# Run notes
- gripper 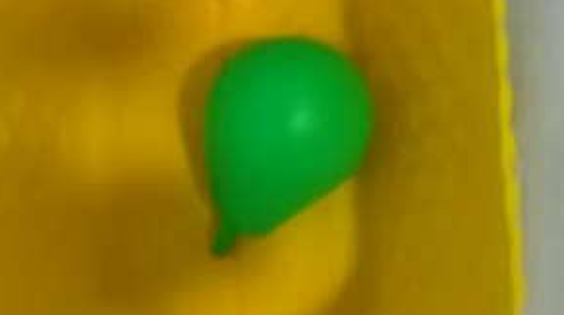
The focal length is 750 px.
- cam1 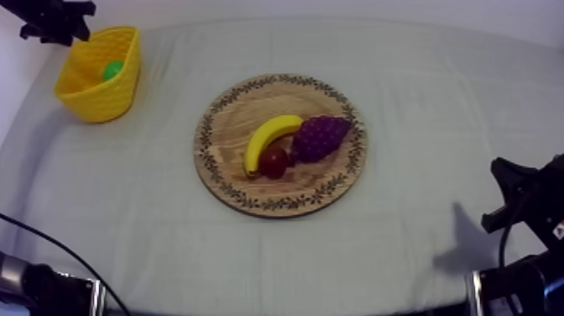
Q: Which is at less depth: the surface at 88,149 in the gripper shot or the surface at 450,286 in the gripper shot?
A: surface at 450,286 in the gripper shot
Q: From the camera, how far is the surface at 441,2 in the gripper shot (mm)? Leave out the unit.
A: 267
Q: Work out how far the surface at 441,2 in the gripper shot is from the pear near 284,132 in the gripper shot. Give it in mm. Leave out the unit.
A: 75
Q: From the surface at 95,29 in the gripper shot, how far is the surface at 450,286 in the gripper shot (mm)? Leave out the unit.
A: 194
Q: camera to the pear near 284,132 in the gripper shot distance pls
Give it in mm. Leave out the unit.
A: 276
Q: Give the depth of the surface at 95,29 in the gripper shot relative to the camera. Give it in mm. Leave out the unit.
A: 333
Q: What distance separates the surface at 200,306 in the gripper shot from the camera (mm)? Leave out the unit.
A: 334
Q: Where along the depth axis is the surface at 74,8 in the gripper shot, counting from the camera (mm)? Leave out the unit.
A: 321
